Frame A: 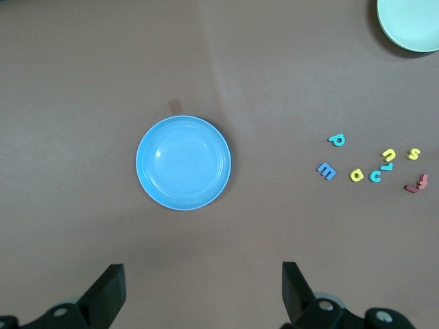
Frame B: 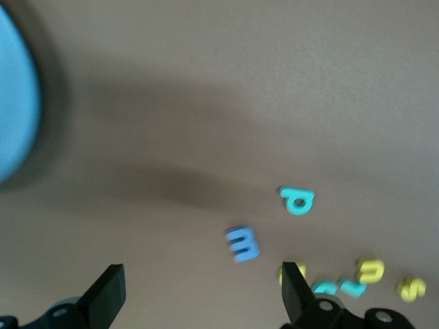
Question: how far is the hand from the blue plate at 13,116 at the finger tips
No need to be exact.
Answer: 8 in

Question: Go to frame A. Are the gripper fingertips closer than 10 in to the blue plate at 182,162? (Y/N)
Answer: N

